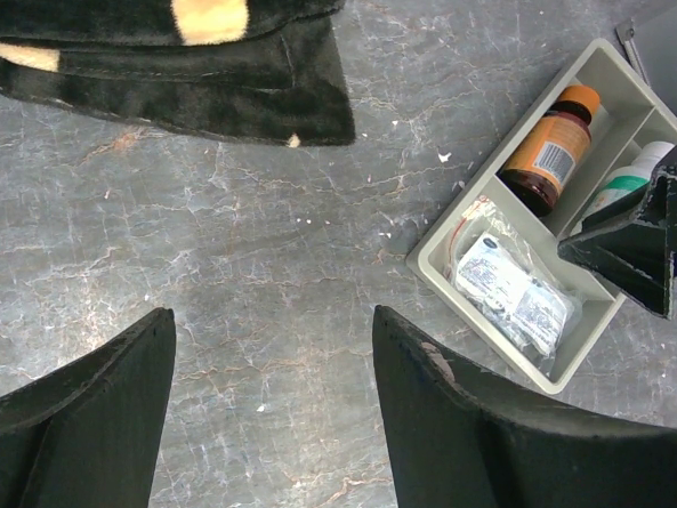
the grey divided tray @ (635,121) left-right offset from the gripper axis: right by 0.28 meters
distance from camera to the orange cap: 0.36 meters
sideways alignment to the orange cap: right by 0.22 meters
